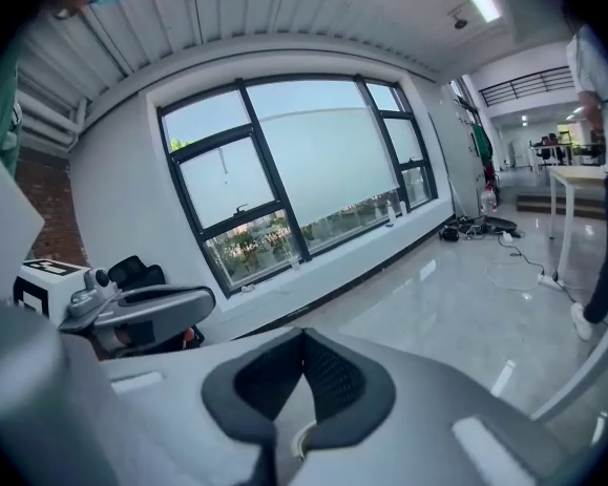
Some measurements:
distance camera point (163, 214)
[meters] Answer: Close to 1.028 meters.
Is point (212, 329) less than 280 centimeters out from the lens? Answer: Yes
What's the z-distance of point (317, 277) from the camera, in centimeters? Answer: 145.7 centimeters from the camera.
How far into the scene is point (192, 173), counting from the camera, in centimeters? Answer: The depth is 129.3 centimeters.
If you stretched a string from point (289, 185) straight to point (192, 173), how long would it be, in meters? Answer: Around 0.976 meters.
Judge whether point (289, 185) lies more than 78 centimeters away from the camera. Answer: Yes
